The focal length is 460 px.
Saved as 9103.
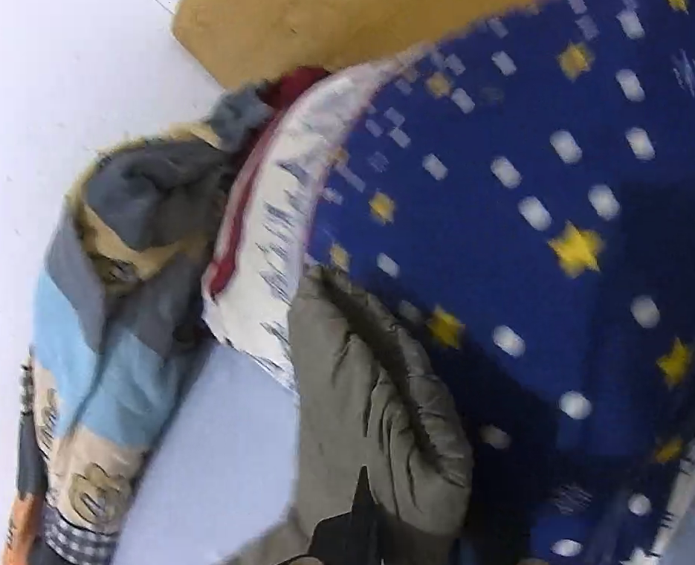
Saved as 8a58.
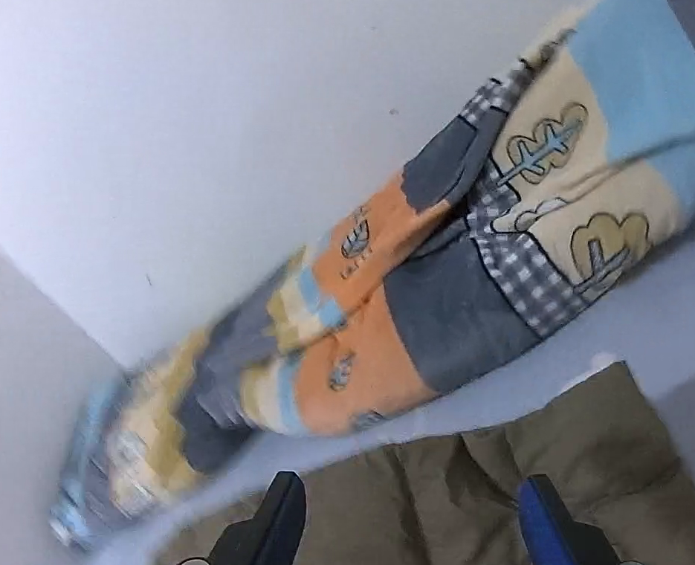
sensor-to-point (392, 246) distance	532mm
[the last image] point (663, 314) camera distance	330mm
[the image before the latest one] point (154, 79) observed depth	873mm
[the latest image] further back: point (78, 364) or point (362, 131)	point (78, 364)
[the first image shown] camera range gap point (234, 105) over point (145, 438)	108mm
